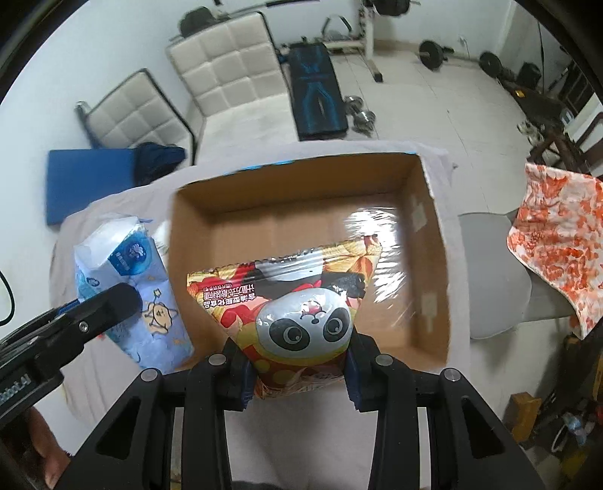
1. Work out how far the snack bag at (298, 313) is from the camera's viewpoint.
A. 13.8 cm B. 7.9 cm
B
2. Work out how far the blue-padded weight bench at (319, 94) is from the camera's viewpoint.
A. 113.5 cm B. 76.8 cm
A
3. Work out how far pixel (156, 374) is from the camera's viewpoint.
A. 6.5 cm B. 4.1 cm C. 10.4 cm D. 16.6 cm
A
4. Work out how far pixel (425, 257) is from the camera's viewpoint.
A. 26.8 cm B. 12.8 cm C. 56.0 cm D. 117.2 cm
A
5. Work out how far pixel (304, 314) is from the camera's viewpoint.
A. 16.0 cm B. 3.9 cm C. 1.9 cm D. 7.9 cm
D
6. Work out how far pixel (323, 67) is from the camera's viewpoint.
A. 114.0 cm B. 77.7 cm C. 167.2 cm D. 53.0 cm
A
